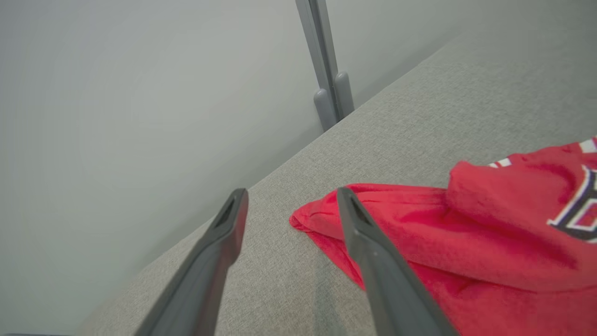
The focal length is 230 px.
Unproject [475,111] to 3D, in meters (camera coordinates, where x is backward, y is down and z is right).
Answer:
(-0.244, -0.074, 0.193)

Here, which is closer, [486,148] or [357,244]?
[357,244]

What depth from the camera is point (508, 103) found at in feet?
0.777

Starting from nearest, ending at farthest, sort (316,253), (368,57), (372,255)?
(372,255) < (316,253) < (368,57)

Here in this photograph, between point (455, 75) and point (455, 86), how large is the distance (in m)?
0.023

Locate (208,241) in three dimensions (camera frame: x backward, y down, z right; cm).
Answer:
(-7.7, 2.1, -3.0)

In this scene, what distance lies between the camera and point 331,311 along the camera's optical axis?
0.179 meters

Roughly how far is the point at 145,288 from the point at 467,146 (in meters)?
0.380

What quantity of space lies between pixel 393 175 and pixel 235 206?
18.4cm

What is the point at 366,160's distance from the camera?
0.254 m

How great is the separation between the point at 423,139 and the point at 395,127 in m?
0.036

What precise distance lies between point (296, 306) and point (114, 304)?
0.236 m

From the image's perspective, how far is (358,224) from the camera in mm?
82

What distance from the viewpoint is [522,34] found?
0.978 ft

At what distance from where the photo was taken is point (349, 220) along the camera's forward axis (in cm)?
8.6

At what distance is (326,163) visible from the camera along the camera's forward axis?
0.273 m

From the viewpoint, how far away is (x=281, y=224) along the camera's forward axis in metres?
0.242

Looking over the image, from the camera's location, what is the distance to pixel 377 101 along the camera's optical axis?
1.015 ft

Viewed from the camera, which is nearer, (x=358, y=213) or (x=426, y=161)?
(x=358, y=213)

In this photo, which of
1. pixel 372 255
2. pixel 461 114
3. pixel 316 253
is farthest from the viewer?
pixel 461 114

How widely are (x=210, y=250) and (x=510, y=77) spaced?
36.2 centimetres

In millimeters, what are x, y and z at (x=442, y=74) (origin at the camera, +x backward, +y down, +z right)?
(-298, -139, 192)

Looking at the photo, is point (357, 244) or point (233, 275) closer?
point (357, 244)
